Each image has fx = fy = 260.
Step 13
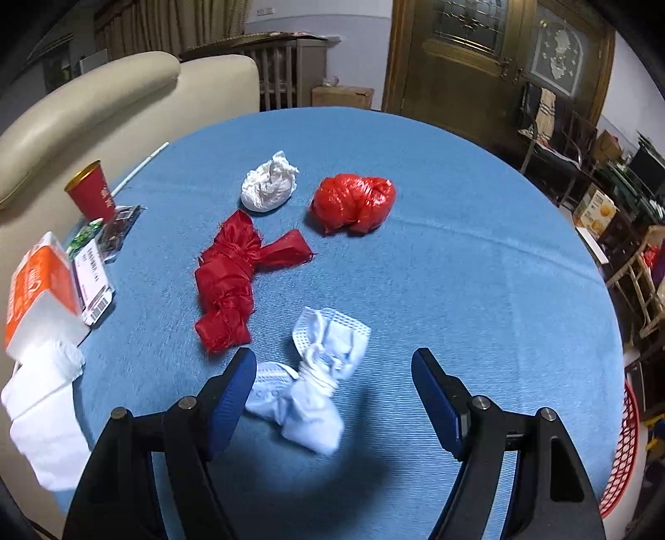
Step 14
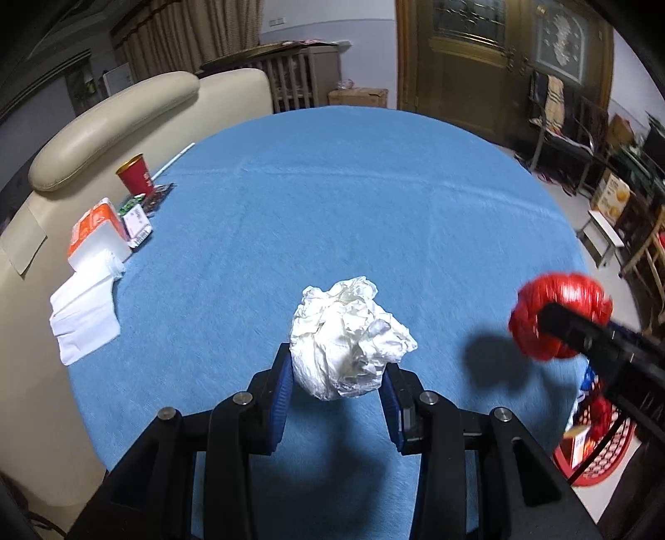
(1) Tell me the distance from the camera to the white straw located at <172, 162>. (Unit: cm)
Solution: 48.6 cm.
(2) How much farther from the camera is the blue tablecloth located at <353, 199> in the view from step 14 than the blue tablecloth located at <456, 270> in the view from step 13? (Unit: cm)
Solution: 8.4 cm.
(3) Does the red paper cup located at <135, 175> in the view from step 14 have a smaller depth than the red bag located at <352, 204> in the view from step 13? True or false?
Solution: False.
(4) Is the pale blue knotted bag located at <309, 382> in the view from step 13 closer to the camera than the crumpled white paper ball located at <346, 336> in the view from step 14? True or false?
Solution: False.
